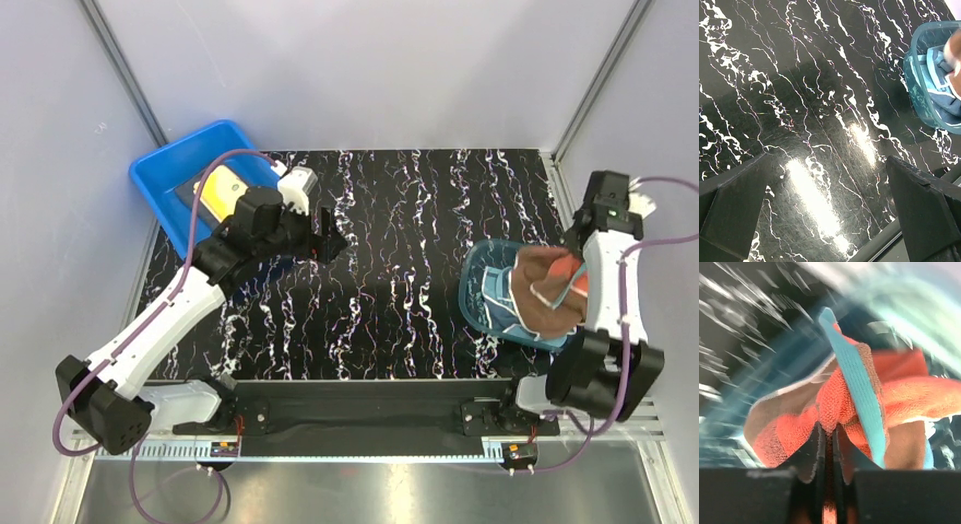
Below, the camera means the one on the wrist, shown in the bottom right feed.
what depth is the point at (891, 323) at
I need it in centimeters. Around 30.0 cm
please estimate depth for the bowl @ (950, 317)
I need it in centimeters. Around 29.2 cm
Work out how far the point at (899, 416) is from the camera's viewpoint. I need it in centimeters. Around 17.7 cm
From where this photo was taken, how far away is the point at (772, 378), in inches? Around 12.8 in
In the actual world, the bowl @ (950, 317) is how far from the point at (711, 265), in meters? Around 0.309 m
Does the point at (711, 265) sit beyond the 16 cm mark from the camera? Yes
